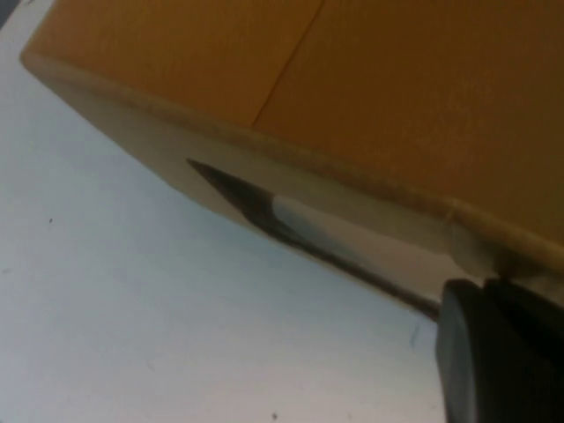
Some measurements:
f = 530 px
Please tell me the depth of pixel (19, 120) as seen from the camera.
around 0.530 meters
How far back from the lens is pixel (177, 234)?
around 0.427 meters
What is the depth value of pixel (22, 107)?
around 0.539 meters
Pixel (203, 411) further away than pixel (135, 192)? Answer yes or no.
no
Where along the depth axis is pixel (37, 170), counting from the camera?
around 0.493 meters
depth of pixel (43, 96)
around 0.540 meters
